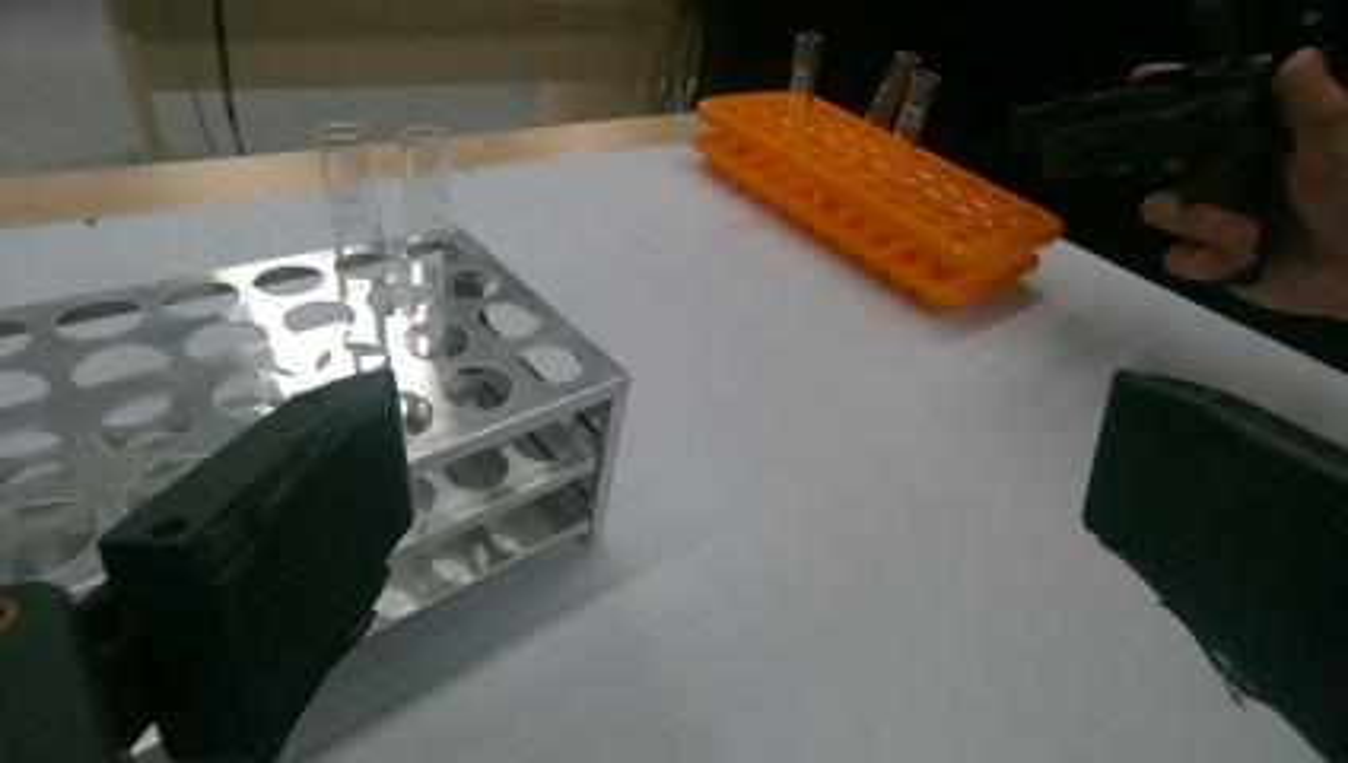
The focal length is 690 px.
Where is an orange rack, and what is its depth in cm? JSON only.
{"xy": [914, 217], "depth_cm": 40.7}
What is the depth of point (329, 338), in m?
0.19
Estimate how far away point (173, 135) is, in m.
1.36
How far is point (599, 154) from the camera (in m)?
0.51
